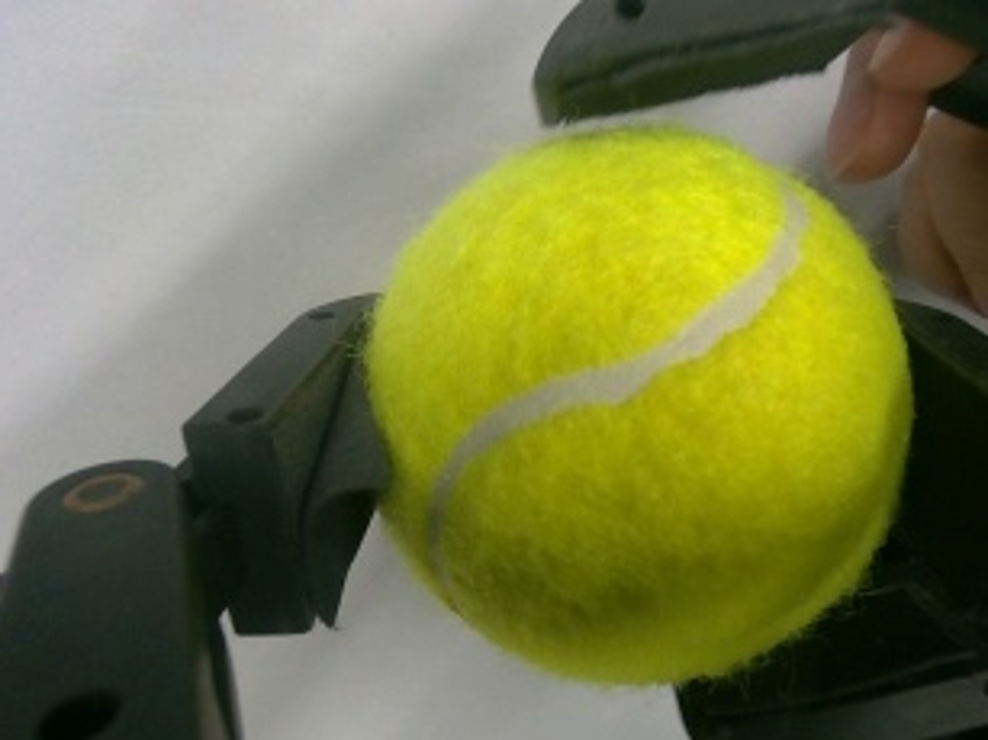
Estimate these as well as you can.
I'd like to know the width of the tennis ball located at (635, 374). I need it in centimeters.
6.5 cm.
